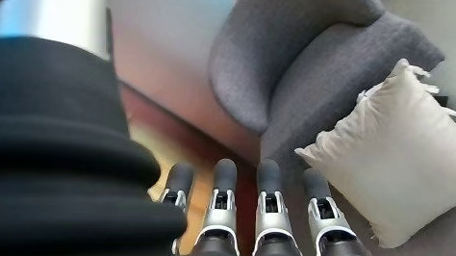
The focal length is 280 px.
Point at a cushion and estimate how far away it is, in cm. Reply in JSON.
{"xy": [397, 157], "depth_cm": 73.5}
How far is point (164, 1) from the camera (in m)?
1.45
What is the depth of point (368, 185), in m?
0.81
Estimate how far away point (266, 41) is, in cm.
131.0
